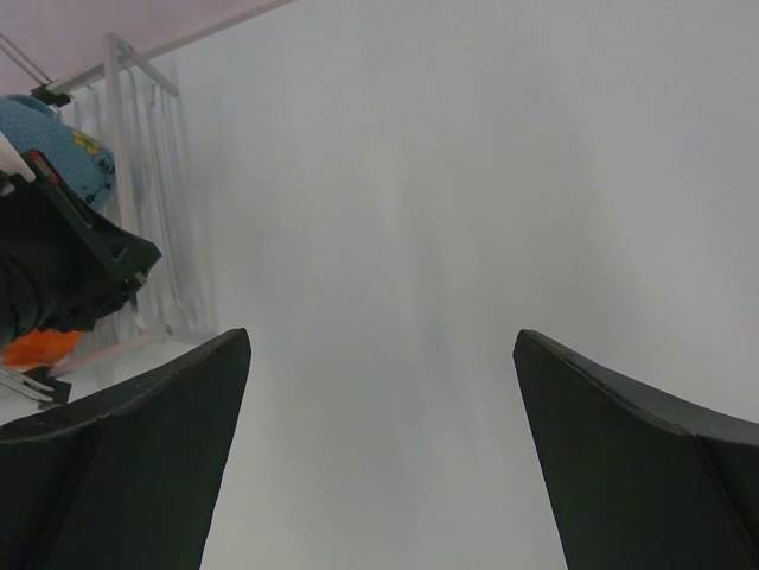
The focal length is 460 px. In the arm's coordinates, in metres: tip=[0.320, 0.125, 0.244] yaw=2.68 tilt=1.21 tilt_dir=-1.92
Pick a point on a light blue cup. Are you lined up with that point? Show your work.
Light blue cup: pixel (30, 125)
Where the gripper would land if lowered straight down: (464, 386)
Offset right in the image ≈ -0.339 m
Offset up in the image ≈ 0.217 m
Image right, in the arm's axes = (cos(yaw), sin(yaw)) = (cos(2.68), sin(2.68)) = (-0.895, 0.445)
Image up, in the arm's axes = (-sin(yaw), cos(yaw)) = (-0.445, -0.895)
Move = offset right × image right + offset up × image up = -0.339 × (-0.895, 0.445) + 0.217 × (-0.445, -0.895) = (0.207, -0.345) m
Goal = tip + move = (0.320, 0.125) + (0.207, -0.345) = (0.527, -0.220) m
Length of the move = √(0.207² + (-0.345)²) = 0.402 m
Lined up (within 0.02 m)? 0.402 ≥ 0.02, so no
